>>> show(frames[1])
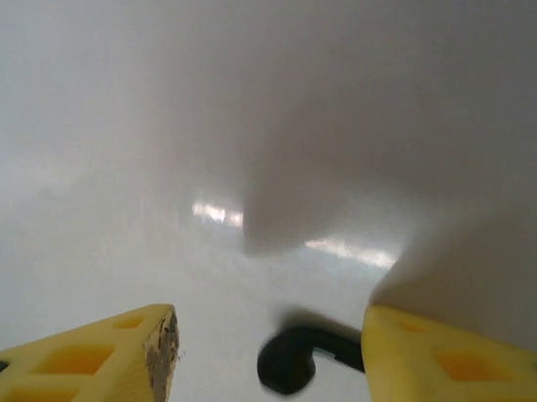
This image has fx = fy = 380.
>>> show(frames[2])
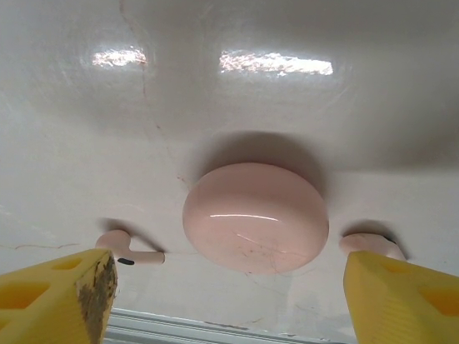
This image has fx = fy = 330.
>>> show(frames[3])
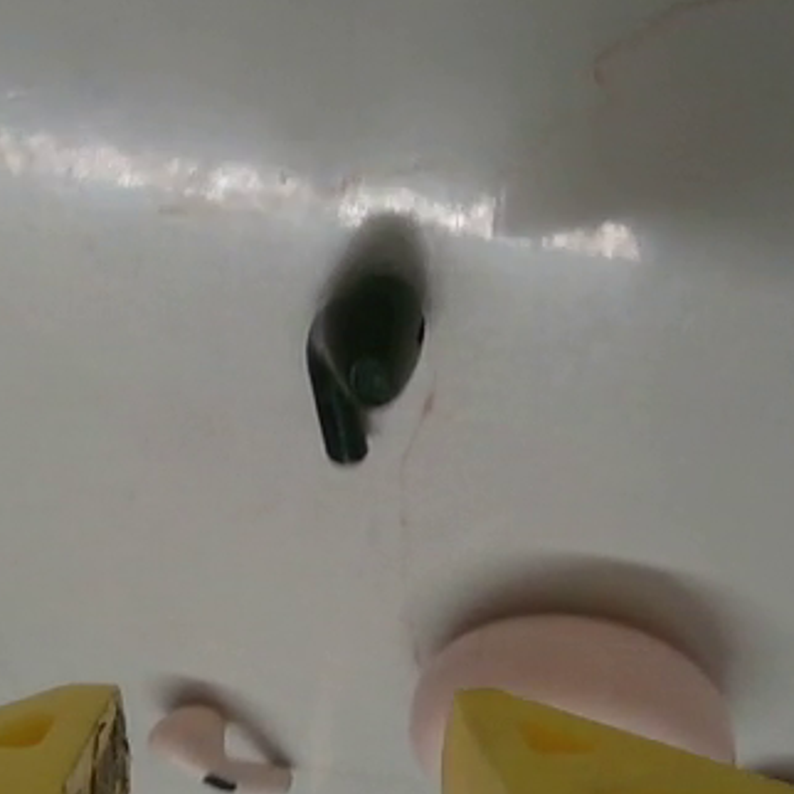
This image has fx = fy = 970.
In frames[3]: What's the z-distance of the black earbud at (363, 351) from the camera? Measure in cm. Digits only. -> 11.2
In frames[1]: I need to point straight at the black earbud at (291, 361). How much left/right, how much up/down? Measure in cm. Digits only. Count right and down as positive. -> 0.6, 1.3
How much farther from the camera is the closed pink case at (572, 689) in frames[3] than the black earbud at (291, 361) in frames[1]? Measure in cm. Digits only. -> 3.9
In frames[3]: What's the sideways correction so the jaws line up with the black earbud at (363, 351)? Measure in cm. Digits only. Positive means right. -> 0.9
